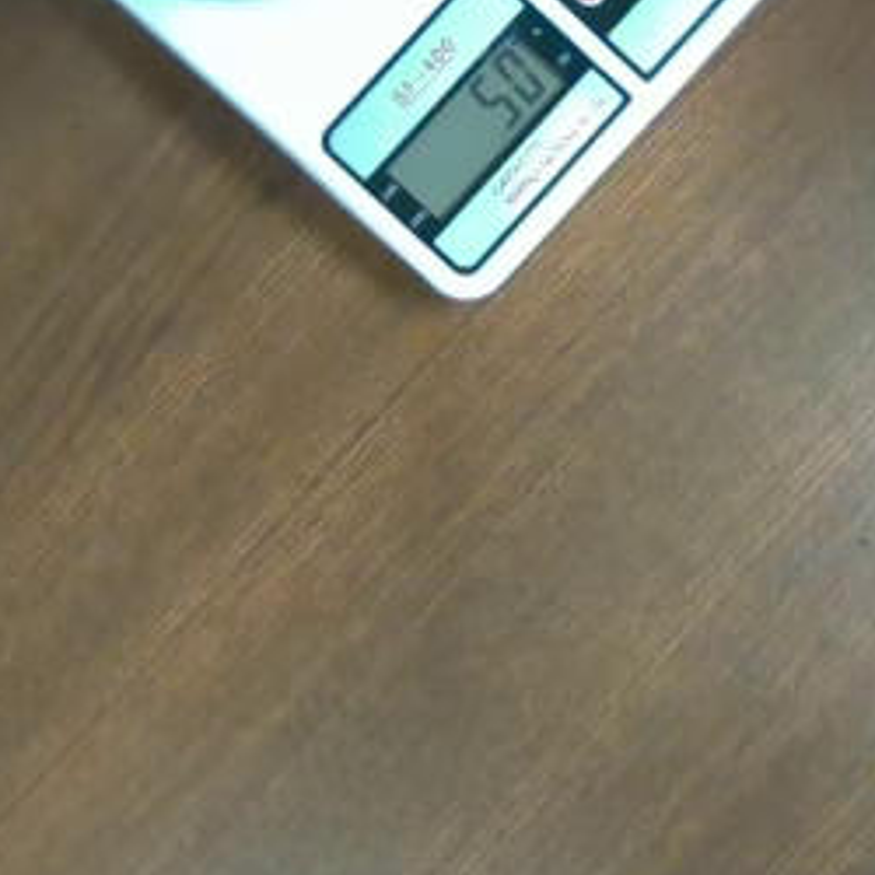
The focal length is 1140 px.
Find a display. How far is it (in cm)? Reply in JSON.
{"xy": [509, 92], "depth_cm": 30.9}
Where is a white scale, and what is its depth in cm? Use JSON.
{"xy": [453, 40], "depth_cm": 30.8}
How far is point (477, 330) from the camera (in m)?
0.324
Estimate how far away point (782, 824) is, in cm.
31.3
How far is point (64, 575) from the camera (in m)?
0.325
